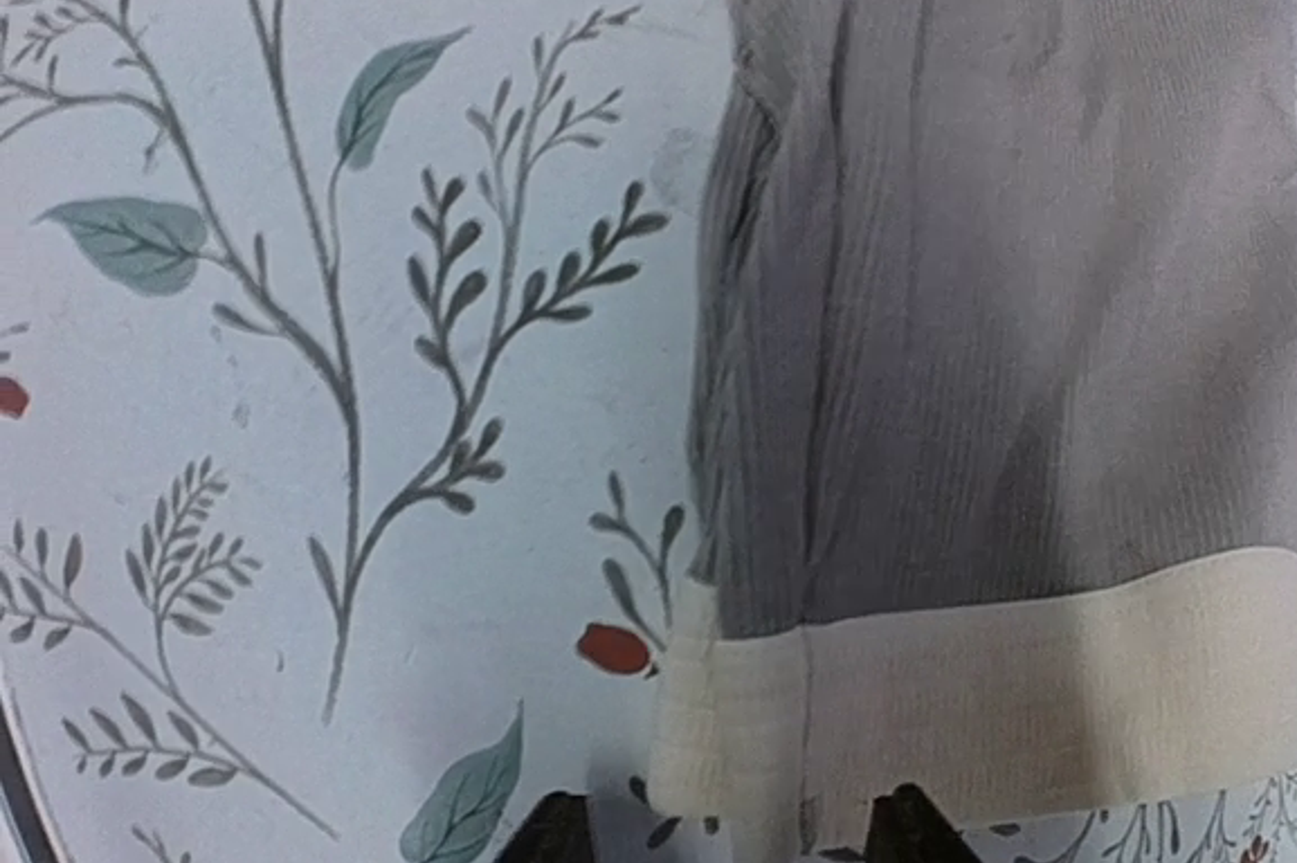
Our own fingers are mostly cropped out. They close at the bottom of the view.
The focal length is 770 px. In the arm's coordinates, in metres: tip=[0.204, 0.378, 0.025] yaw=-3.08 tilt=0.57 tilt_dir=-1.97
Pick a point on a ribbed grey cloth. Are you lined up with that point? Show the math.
Ribbed grey cloth: pixel (1005, 367)
Where the gripper would land: (706, 782)
Gap right in the image: about 0.052 m
Gap up in the image: about 0.064 m
Image right, in the arm's axes = (cos(yaw), sin(yaw)) = (cos(-3.08), sin(-3.08)) = (-0.998, -0.062)
Image up, in the arm's axes = (-sin(yaw), cos(yaw)) = (0.062, -0.998)
Move = gap right * image right + gap up * image up = 0.052 * (-0.998, -0.062) + 0.064 * (0.062, -0.998) = (-0.048, -0.067) m
Target = tip + move = (0.204, 0.378) + (-0.048, -0.067) = (0.156, 0.311) m
Length of the move = sqrt((-0.048)^2 + (-0.067)^2) = 0.082 m
Lined up (within 0.02 m)? 0.082 >= 0.02, so no
